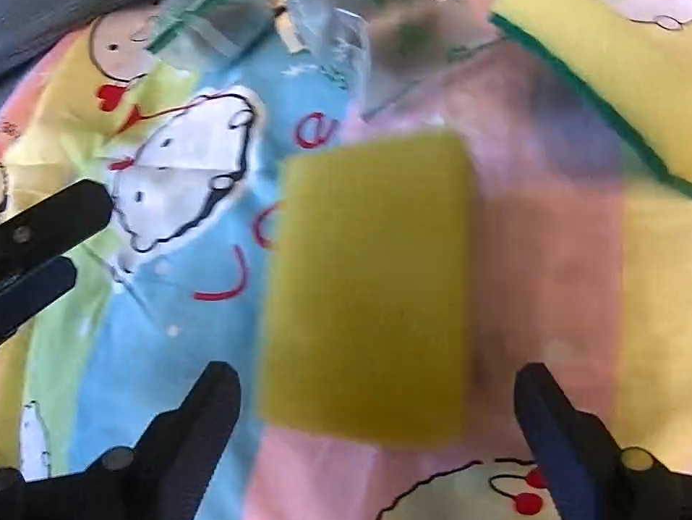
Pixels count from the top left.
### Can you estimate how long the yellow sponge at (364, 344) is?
93 mm

